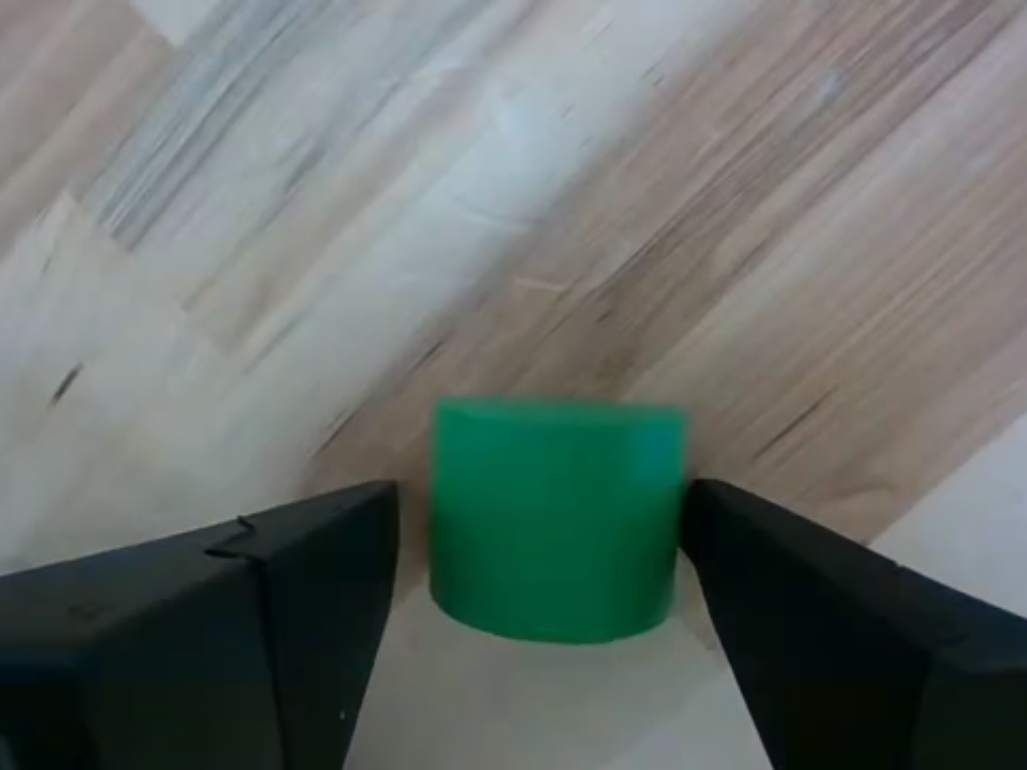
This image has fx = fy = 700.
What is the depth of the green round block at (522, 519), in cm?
10.4
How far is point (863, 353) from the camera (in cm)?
10.6
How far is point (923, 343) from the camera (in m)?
0.105
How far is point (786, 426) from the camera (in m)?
0.108
